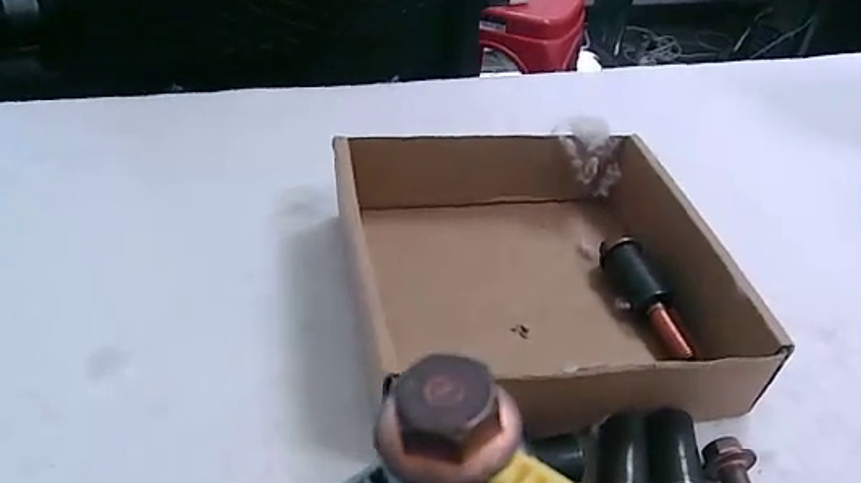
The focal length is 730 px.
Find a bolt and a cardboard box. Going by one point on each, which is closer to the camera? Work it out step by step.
Bolt: at (729, 461), depth ≈ 28.3 cm
Cardboard box: at (474, 231), depth ≈ 39.1 cm
Comparison: 28.3 < 39.1
Closer: bolt
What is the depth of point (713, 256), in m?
0.336
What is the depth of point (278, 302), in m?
0.327
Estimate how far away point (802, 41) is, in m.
2.062
